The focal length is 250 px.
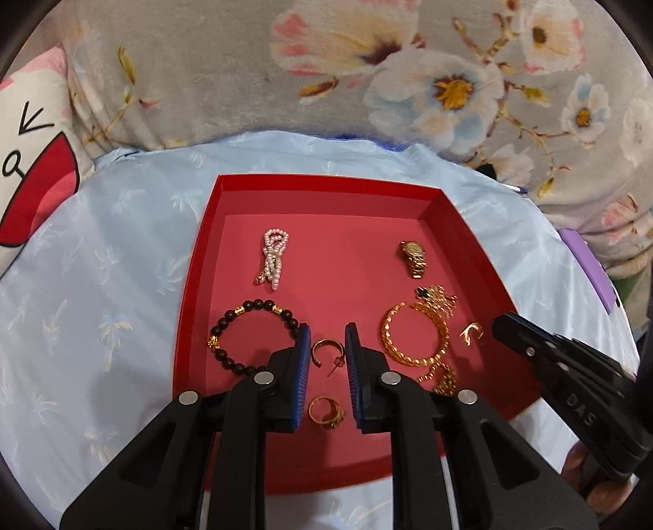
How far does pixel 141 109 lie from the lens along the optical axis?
0.248 metres

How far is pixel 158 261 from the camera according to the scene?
189 mm

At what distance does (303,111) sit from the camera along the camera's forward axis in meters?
0.312

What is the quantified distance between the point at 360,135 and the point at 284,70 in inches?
6.13

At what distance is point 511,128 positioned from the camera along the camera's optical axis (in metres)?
0.300

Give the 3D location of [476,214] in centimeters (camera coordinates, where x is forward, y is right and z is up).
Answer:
(29.7, 20.6, 7.0)

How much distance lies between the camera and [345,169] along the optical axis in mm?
281

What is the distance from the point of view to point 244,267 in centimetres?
20.5

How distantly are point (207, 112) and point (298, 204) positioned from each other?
222 millimetres

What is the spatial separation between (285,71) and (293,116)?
0.075m

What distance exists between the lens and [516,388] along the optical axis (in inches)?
5.69

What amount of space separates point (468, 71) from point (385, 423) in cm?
40.4

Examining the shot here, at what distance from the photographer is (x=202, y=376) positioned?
0.440ft

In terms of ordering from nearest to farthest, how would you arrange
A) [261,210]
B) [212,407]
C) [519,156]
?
[212,407] < [261,210] < [519,156]

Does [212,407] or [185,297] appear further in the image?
[185,297]

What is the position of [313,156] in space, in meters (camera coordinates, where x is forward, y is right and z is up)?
(0.299, -0.018, 0.138)

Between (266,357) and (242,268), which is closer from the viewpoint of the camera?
(266,357)

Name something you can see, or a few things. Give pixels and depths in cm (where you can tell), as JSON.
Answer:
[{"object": "dark bead bracelet", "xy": [251, 336]}, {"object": "gold hoop earring", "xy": [327, 354]}, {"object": "gold ring", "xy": [325, 411]}, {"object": "red tray", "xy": [327, 188], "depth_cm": 24.0}]
